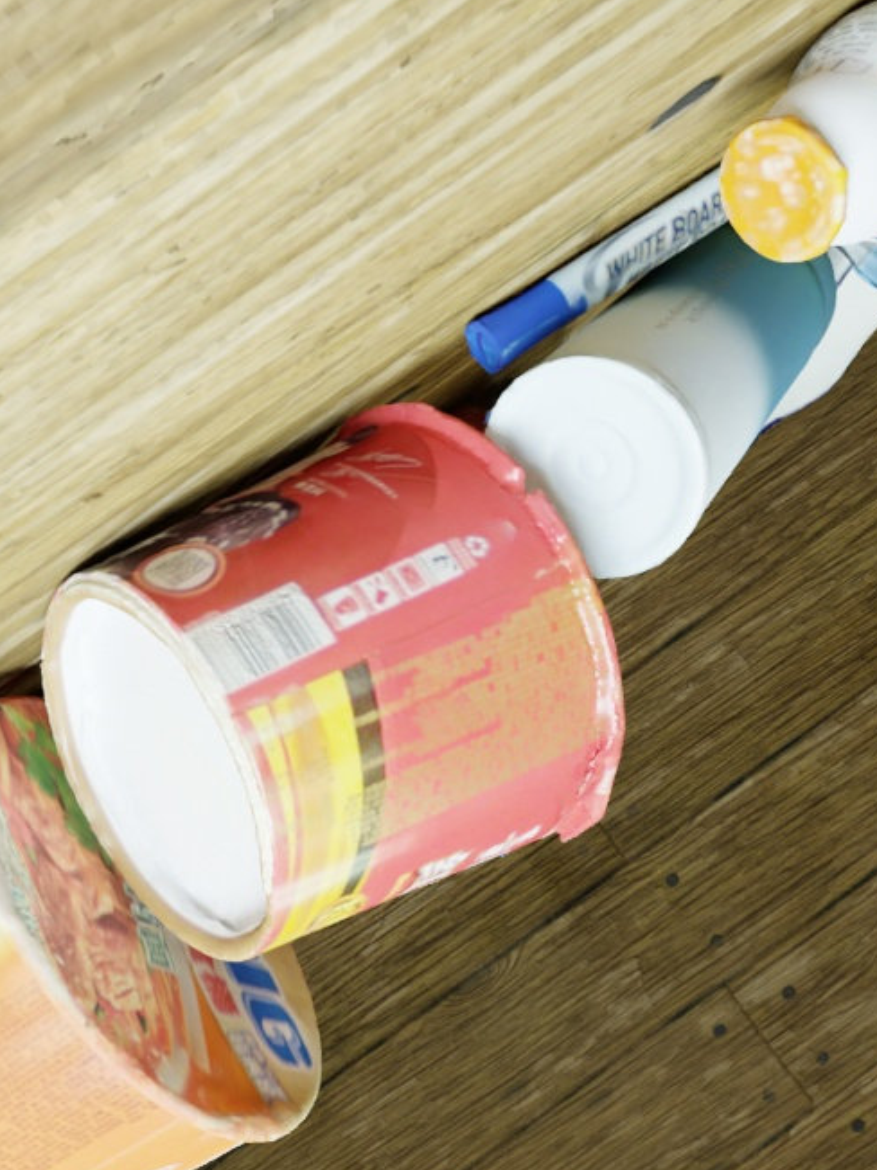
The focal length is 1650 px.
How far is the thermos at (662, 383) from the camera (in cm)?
53.2
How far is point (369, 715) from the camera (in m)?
0.398
